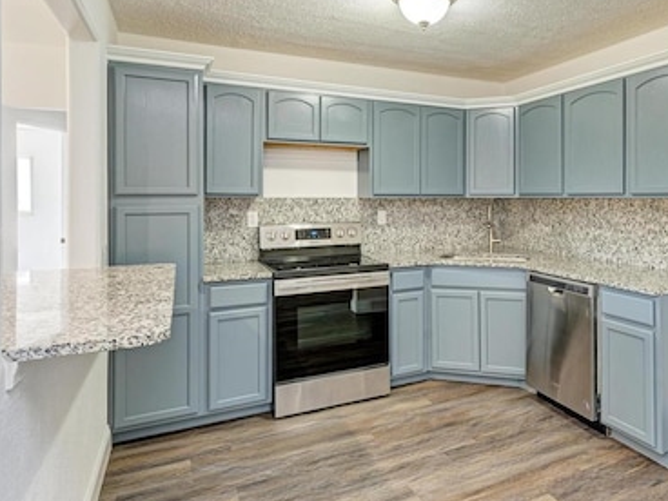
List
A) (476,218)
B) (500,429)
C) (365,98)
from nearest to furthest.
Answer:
(500,429)
(365,98)
(476,218)

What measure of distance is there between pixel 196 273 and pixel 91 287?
133cm

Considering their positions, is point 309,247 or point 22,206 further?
point 22,206

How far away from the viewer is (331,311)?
3542 millimetres

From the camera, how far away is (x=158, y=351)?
3.31 m

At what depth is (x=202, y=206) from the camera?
3280 mm

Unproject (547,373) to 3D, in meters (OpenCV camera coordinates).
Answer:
(1.44, 0.82, 3.29)

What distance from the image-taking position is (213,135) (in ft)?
11.3

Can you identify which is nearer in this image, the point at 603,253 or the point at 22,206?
the point at 603,253

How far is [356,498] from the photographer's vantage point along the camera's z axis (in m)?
2.55

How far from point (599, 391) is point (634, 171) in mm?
1335

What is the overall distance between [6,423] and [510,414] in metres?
2.72

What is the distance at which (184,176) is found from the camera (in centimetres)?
323

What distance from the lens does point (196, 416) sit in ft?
11.2

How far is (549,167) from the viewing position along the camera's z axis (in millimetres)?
3489

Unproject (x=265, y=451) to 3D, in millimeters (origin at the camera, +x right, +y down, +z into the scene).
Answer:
(-338, 1100, 3089)

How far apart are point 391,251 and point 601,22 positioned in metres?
2.35

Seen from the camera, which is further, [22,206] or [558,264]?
[22,206]

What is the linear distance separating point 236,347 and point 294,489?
1.02m

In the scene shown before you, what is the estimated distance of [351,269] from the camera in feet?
11.7

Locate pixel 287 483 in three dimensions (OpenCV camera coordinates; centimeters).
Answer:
(-19, 114, 273)

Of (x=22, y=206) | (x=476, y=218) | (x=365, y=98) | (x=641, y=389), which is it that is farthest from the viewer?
(x=22, y=206)

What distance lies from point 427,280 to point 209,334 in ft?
5.01
